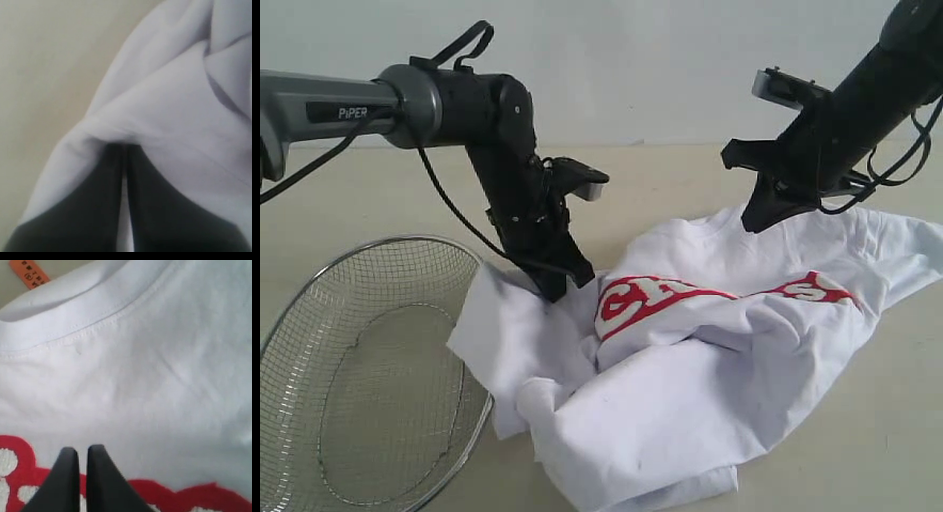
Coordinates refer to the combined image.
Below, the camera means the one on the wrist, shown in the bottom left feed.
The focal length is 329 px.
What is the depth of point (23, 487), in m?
0.180
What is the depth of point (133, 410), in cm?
18.2
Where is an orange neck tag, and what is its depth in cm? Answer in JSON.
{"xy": [27, 267], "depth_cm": 21.6}
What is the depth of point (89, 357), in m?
0.174
